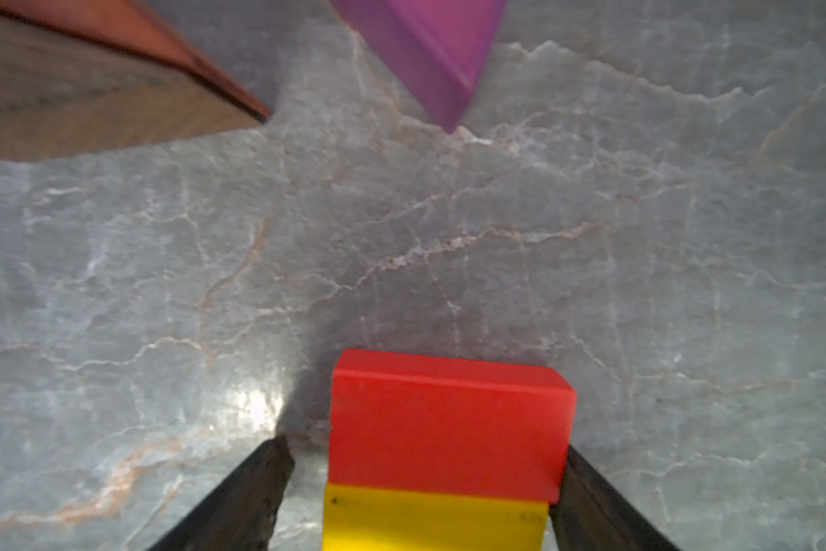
**Question:** Depth estimate for the yellow block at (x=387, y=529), please. In millimeters, please. Number only.
**Answer:** 78

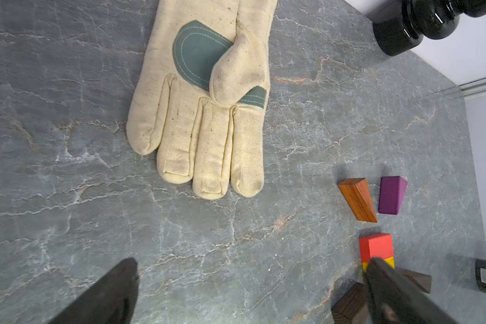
**Question:** Depth estimate for the glove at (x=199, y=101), please. In millimeters, please. Number only.
**Answer:** 227

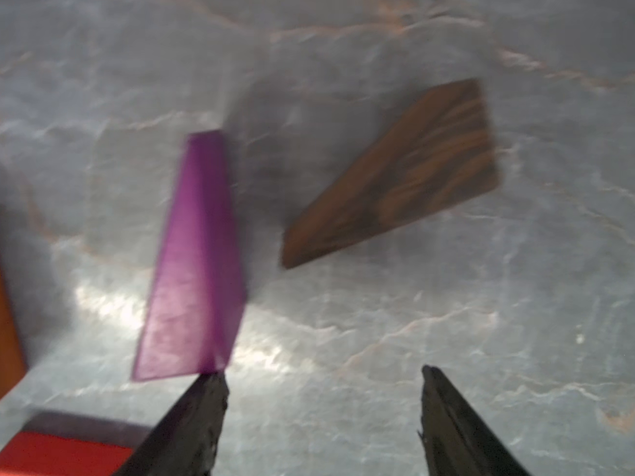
**Question:** Depth estimate for the purple wedge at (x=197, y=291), please. In millimeters, please. Number only.
**Answer:** 84

